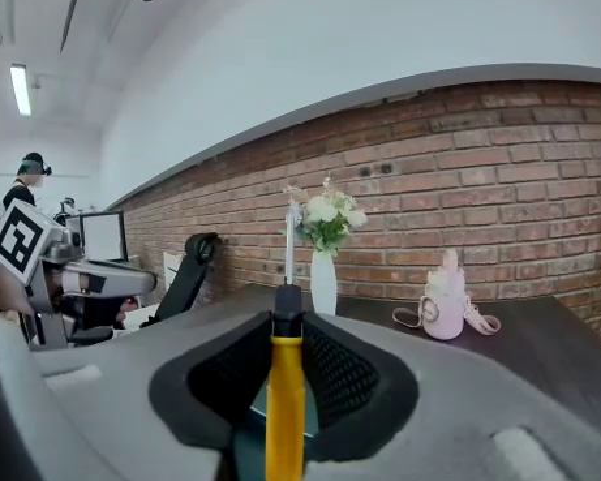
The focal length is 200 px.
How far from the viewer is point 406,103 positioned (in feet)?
1.679

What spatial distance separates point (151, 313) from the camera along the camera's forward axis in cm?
114.8

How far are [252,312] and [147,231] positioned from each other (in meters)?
1.618

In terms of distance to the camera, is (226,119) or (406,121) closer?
(406,121)

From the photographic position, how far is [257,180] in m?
0.842

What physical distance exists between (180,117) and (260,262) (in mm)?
949

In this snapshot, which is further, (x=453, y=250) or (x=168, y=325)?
(x=168, y=325)

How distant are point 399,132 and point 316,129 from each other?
30.2 centimetres

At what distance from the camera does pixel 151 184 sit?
1313 millimetres

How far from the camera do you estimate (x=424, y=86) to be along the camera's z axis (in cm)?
42.5

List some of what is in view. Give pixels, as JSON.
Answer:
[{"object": "yellow-handled screwdriver", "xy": [284, 412]}]

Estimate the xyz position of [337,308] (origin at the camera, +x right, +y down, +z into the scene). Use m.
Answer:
(0.122, 0.226, 0.644)

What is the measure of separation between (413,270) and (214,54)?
52.37 inches

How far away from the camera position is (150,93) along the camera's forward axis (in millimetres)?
1081

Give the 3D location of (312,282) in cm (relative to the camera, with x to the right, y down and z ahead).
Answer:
(3.5, 12.2, 57.4)

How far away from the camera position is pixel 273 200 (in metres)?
0.818

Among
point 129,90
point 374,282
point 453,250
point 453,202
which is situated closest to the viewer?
point 453,250

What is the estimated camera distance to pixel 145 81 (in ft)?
3.750
